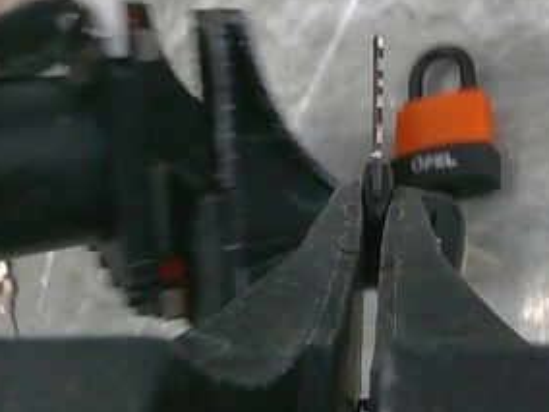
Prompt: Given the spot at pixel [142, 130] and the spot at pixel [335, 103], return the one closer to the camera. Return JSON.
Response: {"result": "spot at pixel [142, 130]"}

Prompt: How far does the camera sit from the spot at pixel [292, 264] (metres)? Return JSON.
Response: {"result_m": 0.105}

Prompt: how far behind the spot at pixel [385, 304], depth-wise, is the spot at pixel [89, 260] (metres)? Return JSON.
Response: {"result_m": 0.354}

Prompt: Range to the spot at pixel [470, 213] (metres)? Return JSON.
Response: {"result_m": 0.318}

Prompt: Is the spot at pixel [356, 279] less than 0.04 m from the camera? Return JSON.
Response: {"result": false}

